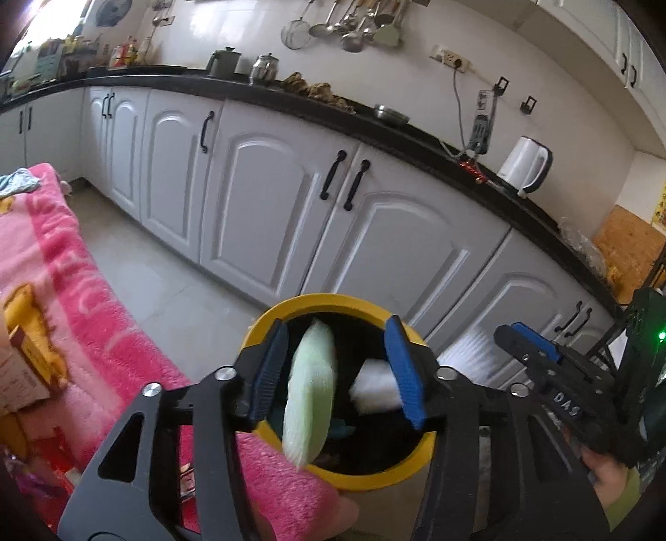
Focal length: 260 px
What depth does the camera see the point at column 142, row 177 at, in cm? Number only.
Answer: 76.7
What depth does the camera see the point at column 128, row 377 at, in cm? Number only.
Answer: 13.7
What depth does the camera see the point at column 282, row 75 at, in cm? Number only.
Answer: 93.8
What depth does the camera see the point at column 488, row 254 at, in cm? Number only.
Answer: 52.4
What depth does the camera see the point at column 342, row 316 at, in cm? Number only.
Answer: 37.9
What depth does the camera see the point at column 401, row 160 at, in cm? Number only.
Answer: 49.5
